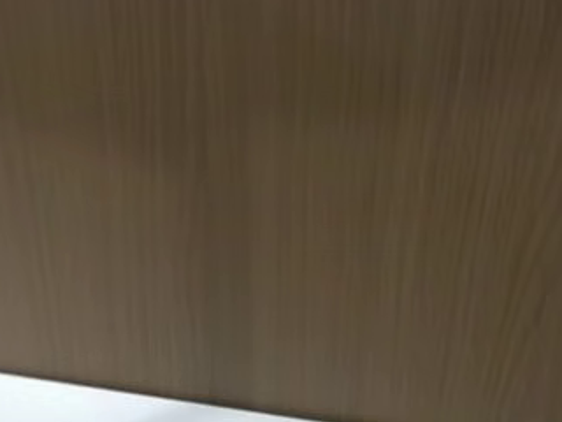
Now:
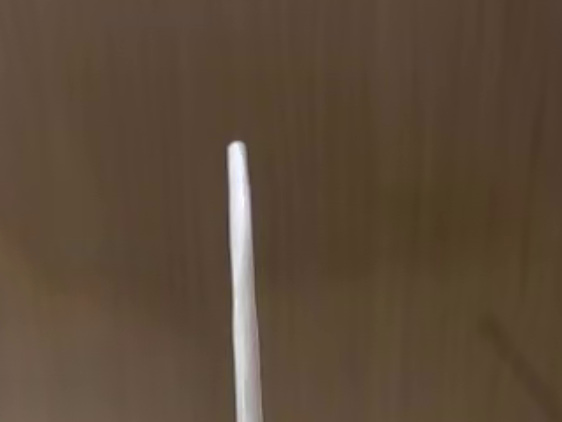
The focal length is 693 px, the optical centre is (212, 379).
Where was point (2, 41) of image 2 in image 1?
out of view
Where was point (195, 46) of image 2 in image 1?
out of view
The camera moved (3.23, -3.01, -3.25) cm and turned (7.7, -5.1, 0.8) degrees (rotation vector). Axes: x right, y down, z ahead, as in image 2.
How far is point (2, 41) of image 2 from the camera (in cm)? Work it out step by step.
In image 1: out of view, so can't triangulate
Depth by eye ≈ 42.9 cm
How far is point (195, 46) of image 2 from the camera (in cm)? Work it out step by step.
In image 1: out of view, so can't triangulate
Depth by eye ≈ 38.7 cm
